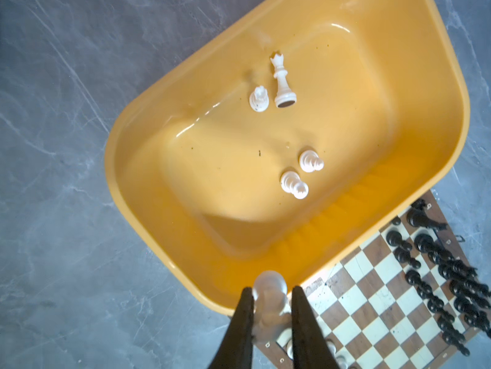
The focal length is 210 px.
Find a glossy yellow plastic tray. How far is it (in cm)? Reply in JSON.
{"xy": [199, 155], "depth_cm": 19.1}
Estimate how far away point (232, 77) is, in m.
0.176
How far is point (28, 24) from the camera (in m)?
0.162
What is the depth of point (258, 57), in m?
0.176
